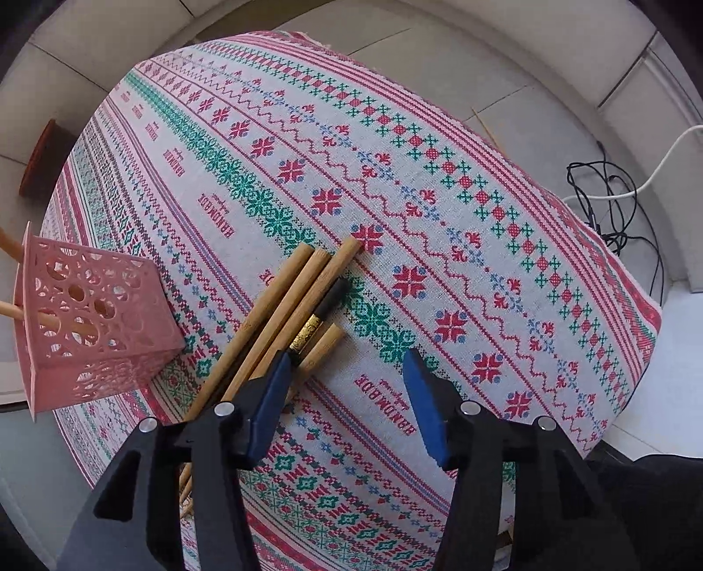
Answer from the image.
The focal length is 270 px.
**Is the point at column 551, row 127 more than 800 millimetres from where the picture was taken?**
nope

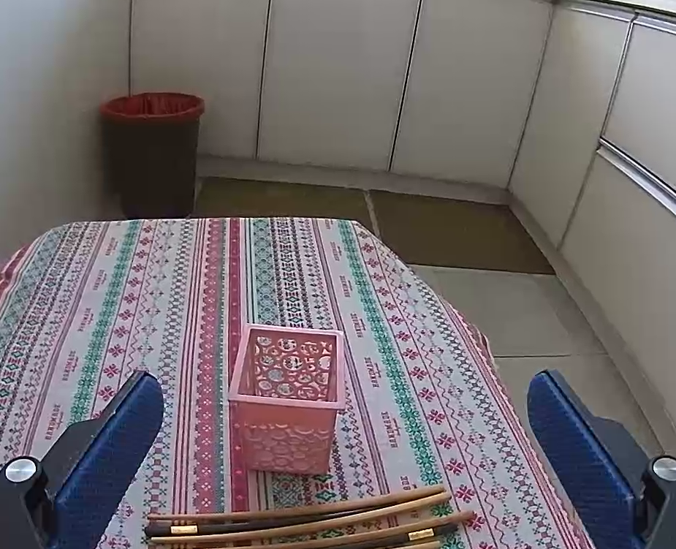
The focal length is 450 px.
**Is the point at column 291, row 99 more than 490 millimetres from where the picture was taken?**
yep

